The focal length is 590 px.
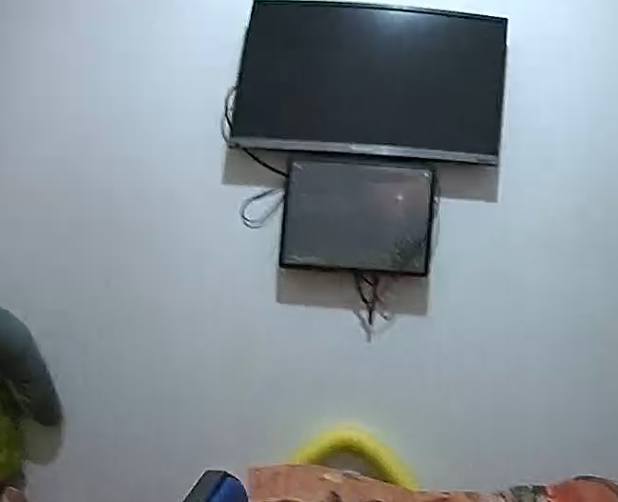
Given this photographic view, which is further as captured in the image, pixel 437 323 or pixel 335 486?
pixel 437 323

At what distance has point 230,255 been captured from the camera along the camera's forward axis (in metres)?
1.64

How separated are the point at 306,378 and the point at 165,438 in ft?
1.54

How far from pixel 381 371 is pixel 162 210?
2.541 ft

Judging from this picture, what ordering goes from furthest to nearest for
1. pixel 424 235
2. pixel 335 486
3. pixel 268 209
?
pixel 268 209, pixel 424 235, pixel 335 486

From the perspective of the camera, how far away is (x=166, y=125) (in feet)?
5.54

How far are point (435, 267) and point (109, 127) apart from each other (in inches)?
42.12

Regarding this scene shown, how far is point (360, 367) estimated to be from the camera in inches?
62.61

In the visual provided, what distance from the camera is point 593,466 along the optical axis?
1.50 metres

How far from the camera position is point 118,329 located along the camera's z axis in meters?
1.67

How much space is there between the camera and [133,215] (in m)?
1.68

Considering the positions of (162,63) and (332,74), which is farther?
(162,63)

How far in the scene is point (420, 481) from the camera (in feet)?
5.11

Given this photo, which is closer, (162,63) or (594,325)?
(594,325)

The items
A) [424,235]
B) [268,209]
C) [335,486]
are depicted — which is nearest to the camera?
[335,486]

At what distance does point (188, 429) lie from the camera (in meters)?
1.63

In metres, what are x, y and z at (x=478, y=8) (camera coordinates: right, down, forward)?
(0.462, -0.740, 1.604)

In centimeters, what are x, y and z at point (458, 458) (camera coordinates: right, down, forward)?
(40.7, 58.9, 154.8)

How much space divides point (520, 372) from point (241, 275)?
2.718 feet

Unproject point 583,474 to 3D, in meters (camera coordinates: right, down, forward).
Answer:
(0.788, 0.666, 1.502)

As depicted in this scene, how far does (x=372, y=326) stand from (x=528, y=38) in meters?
0.96

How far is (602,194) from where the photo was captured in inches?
60.38

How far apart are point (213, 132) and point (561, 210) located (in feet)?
3.36
